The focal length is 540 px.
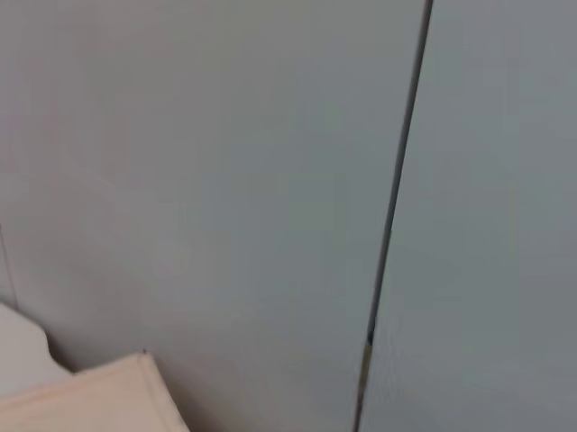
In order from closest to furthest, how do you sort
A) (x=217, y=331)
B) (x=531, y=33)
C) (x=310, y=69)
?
1. (x=531, y=33)
2. (x=310, y=69)
3. (x=217, y=331)

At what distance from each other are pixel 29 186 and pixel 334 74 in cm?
31.1

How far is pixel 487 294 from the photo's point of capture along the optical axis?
28.5 centimetres

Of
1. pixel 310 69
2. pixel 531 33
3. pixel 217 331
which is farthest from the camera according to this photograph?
pixel 217 331

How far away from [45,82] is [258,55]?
0.19 m

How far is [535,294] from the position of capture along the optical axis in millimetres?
271

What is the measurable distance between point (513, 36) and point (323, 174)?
0.403 feet

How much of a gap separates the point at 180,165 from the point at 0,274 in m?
0.31

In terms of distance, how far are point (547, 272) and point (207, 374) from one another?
28.4 cm

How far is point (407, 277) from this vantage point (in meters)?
0.31

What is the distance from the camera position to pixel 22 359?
0.50m

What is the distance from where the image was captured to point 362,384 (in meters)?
0.35

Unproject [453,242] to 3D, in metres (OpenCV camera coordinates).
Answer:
(0.083, 0.013, 0.286)

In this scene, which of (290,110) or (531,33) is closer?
(531,33)

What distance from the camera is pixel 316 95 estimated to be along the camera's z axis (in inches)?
11.77

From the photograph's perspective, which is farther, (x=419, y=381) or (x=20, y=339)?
(x=20, y=339)

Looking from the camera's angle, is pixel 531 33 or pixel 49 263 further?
pixel 49 263

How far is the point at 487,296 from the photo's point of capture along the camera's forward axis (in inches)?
11.24

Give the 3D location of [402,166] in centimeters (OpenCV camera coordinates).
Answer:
(5.7, -2.7, 28.6)

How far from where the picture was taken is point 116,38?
0.35 metres

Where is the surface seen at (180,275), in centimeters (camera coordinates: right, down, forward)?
(-8.7, 4.5, 41.7)

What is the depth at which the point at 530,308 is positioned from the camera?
0.28 meters

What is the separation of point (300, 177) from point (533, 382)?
0.17 m
